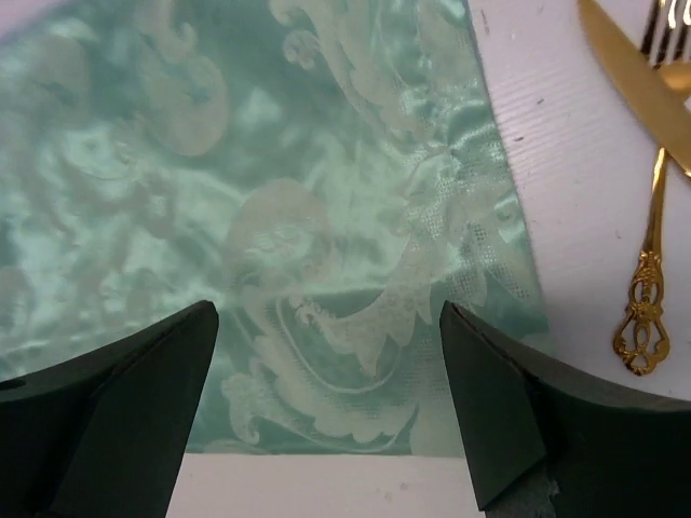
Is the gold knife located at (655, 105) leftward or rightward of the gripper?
Right.
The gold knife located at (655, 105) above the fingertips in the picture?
Yes.
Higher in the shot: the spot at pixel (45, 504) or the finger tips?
The finger tips.
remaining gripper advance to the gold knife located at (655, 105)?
0.112 meters.
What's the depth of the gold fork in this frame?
0.219 meters.
